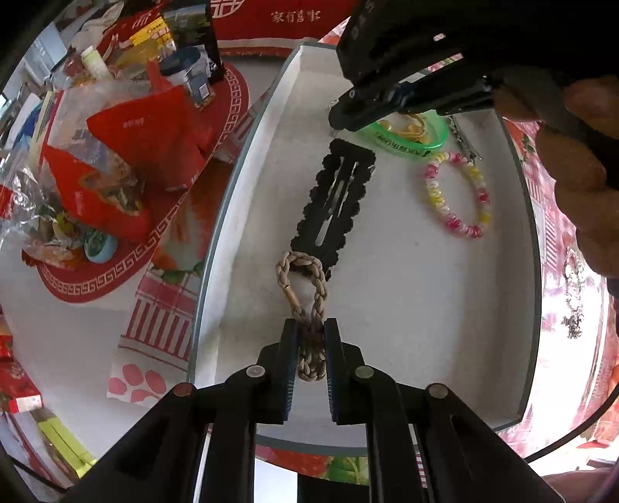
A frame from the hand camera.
(1) Depth to pixel (122,216), please. Round it.
Solution: Maybe 27 cm.
(2) Can you estimate how far pixel (338,284) is from pixel (343,165)? Round it.
Solution: Straight line: 7 cm.
(3) depth of pixel (338,284)
Round it.
Solution: It's roughly 14 cm from the lens.
(4) Guess how far pixel (335,323) is from the lens. Round it.
Solution: Its depth is about 11 cm.
(5) Which is more close to camera, pixel (197,166) or pixel (254,226)?
Solution: Pixel (254,226) is closest.
(6) What's the distance from my viewpoint to pixel (234,232)? Round it.
Solution: I'd estimate 13 cm.
